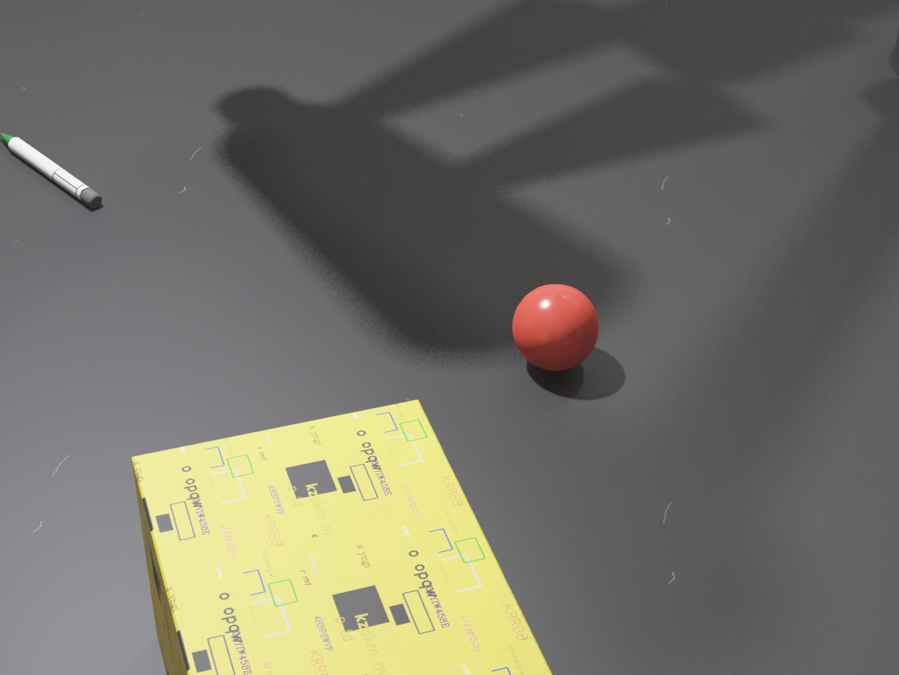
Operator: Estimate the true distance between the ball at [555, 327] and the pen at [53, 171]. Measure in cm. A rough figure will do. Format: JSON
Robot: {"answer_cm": 33}
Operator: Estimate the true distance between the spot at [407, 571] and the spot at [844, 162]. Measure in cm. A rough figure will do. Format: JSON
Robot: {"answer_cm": 51}
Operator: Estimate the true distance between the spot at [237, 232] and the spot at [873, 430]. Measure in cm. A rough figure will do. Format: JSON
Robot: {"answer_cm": 36}
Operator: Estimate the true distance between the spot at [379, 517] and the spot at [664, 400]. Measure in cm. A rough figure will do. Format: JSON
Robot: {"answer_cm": 25}
